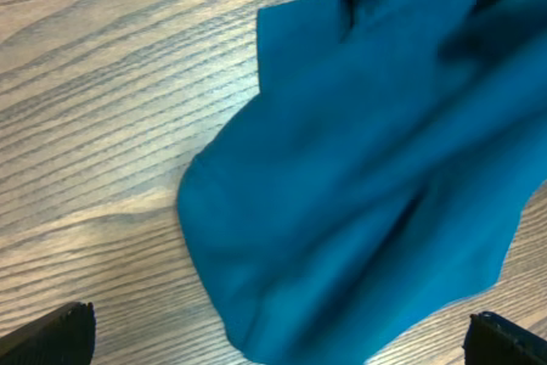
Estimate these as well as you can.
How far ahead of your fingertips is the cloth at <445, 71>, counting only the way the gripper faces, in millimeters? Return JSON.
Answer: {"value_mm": 181}
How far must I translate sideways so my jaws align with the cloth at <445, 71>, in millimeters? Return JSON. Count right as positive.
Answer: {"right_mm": 101}
